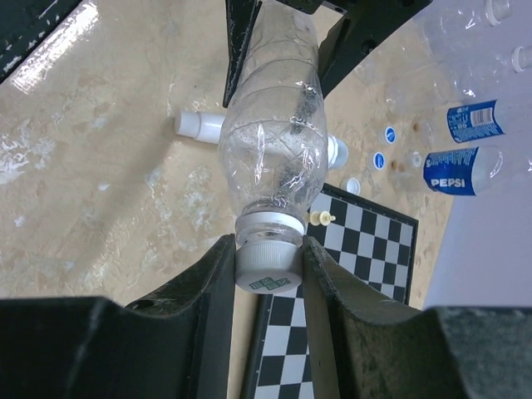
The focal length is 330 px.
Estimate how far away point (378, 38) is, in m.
0.172
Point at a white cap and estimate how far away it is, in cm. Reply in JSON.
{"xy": [386, 135], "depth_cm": 55.5}
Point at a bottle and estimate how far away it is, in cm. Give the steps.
Position in the image: (272, 147)
Endpoints: (219, 147), (327, 147)
Span in pixels = 327 - 219 = 108 px
Physical span ~ 5.3 cm
Depth = focal length * physical span / span in pixels = 330 * 5.3 / 108 = 16.2 cm
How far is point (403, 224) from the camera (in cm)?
56.5
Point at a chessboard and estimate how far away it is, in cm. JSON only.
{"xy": [370, 238], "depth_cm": 51.0}
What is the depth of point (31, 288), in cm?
27.3
